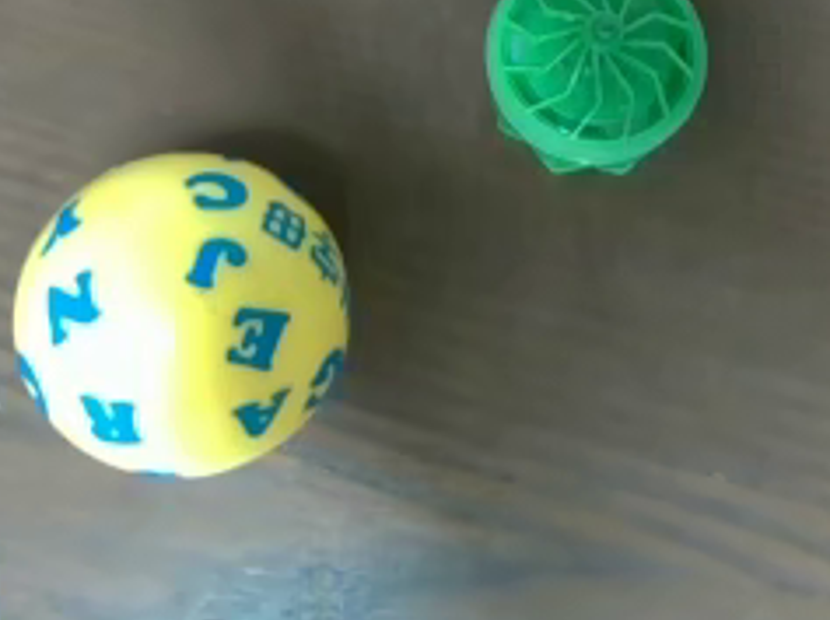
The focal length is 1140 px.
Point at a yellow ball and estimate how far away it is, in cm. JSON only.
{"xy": [180, 299], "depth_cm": 20.6}
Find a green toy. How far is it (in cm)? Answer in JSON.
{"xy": [593, 29], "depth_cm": 26.2}
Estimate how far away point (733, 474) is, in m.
0.270
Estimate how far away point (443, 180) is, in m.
0.281
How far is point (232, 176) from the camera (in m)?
0.223
